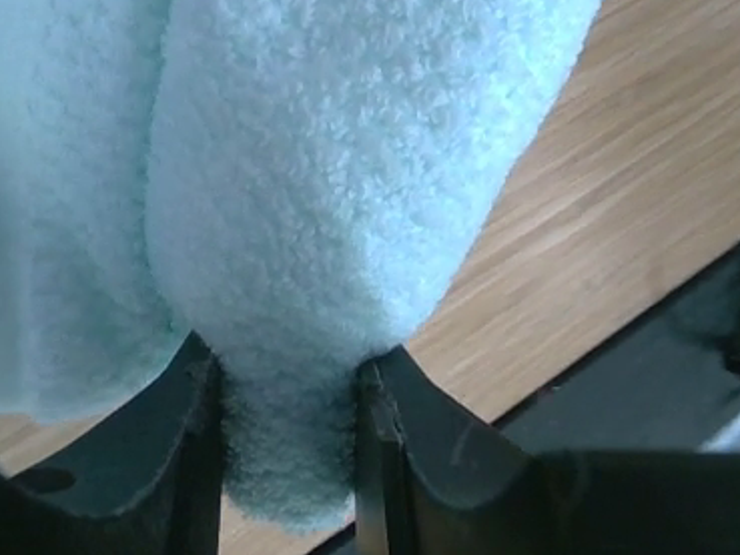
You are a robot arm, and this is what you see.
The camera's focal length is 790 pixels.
more distant: the surface at column 534, row 417 or the surface at column 53, row 61 = The surface at column 534, row 417.
more distant: the surface at column 378, row 527 or the surface at column 143, row 343 = The surface at column 143, row 343.
the surface at column 442, row 215 range from camera = 4.3 inches.
the surface at column 15, row 149 z distance from camera = 4.3 inches.
